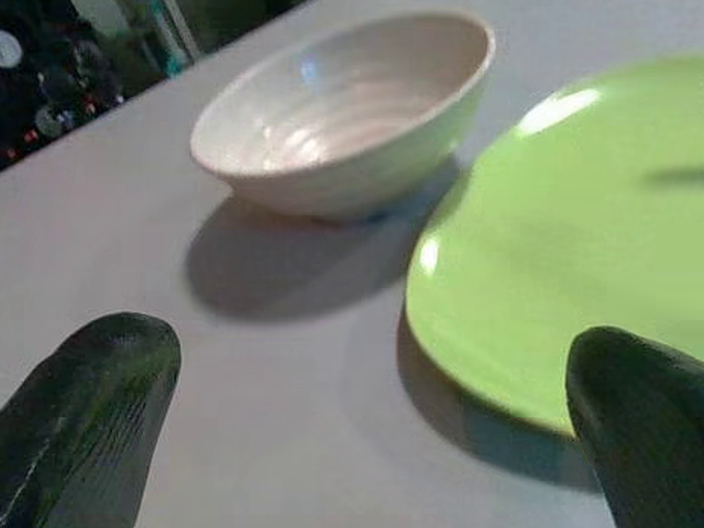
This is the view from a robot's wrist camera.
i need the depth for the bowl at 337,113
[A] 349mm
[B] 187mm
[A]
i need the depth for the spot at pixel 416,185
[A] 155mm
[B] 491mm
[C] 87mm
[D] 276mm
[D]
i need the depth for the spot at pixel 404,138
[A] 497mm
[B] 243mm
[B]
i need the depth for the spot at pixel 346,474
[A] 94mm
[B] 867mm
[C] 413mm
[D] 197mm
[D]
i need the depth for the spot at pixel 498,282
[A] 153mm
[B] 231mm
[B]
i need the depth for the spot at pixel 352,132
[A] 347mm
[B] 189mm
[A]
